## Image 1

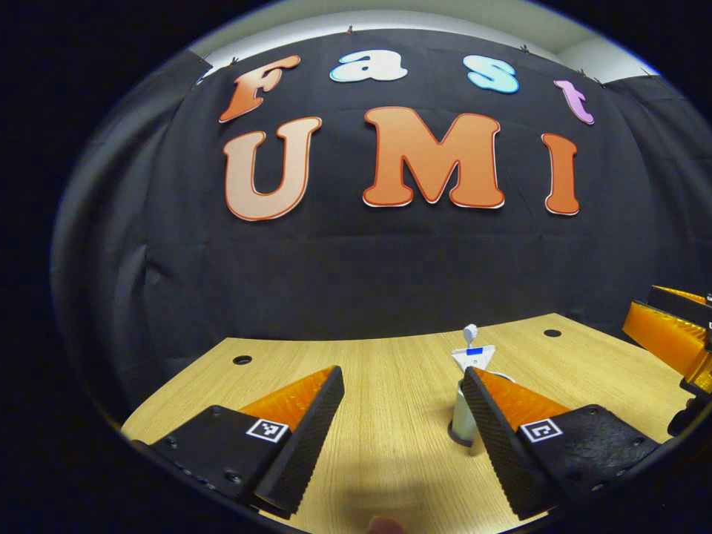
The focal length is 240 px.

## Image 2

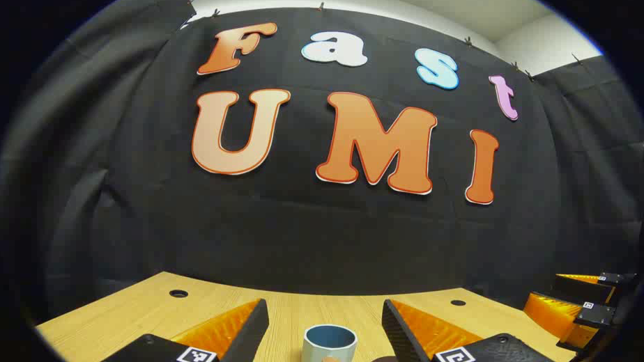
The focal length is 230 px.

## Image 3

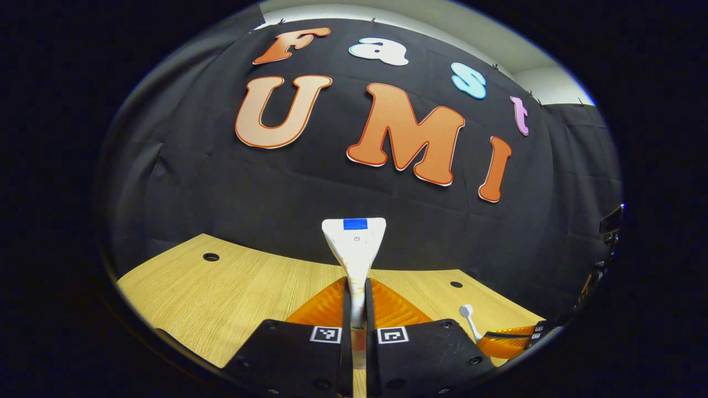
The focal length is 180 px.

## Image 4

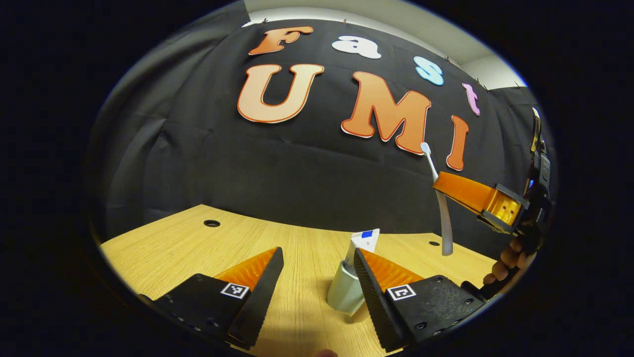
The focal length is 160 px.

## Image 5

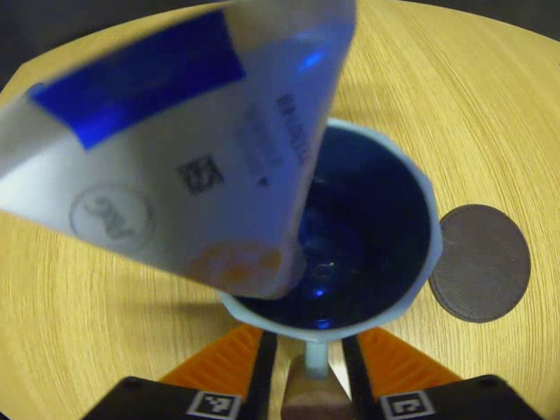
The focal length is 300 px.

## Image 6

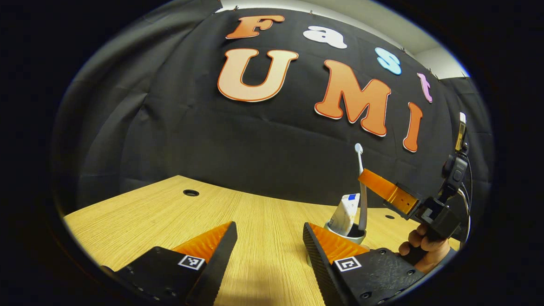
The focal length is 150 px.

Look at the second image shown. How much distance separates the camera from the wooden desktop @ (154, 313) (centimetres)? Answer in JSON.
{"value_cm": 29.2}
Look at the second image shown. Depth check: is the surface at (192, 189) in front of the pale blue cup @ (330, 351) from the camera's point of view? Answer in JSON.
{"value": false}
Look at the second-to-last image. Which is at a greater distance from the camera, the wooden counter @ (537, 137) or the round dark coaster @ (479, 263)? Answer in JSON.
{"value": "wooden counter"}
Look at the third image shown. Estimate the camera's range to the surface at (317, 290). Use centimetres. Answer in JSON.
{"value_cm": 44.3}
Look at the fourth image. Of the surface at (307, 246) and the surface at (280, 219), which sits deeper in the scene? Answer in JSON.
{"value": "surface at (280, 219)"}
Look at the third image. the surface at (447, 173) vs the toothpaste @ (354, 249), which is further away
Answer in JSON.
{"value": "surface at (447, 173)"}
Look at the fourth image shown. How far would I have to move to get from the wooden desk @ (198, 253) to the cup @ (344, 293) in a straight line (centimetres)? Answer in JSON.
{"value_cm": 32.2}
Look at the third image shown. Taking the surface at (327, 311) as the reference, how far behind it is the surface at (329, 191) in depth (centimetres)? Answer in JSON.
{"value_cm": 46.7}
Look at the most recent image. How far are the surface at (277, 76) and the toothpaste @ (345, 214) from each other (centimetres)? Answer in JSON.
{"value_cm": 59.2}
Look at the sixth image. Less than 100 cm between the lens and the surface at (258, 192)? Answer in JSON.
{"value": true}
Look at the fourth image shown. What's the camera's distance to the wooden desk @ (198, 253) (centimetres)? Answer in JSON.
{"value_cm": 25.1}
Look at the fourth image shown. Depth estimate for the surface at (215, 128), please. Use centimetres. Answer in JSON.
{"value_cm": 52.6}
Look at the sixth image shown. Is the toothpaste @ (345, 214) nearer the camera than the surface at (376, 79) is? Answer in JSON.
{"value": true}
